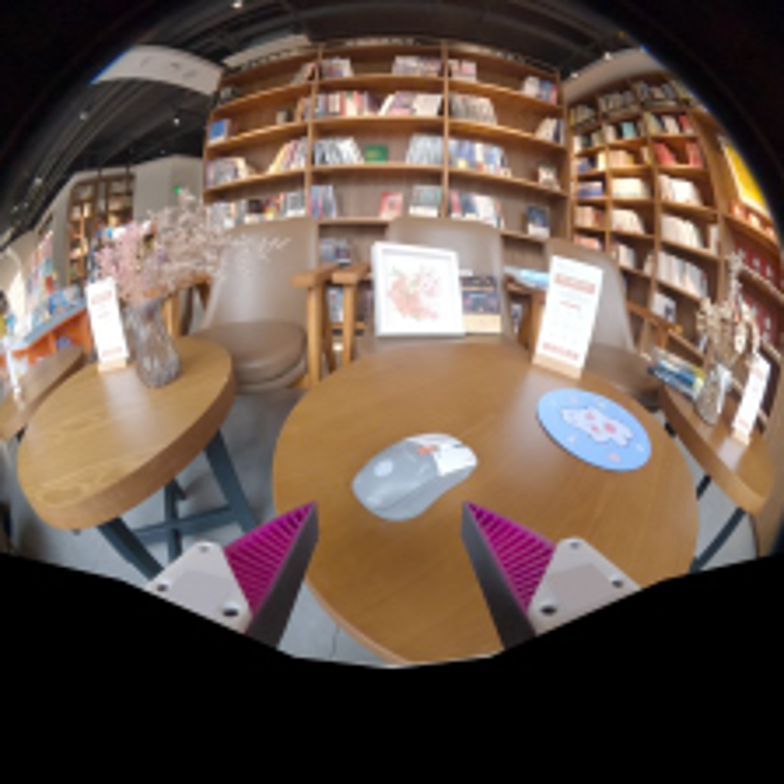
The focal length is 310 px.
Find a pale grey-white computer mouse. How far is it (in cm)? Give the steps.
Location: (414, 463)
Opposite edges: (393, 446), (434, 498)
Size in pixels = sqrt((434 - 393)^2 + (498 - 446)^2) = 66 px
Actual size: about 6.2 cm
Distance from the camera = focal length * actual size / size in pixels = 310 * 6.2 / 66 = 29.1 cm
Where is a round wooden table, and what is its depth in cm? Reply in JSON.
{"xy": [369, 561], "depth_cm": 21.3}
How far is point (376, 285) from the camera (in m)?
0.881
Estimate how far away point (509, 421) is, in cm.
38.7
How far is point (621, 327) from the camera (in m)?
1.046
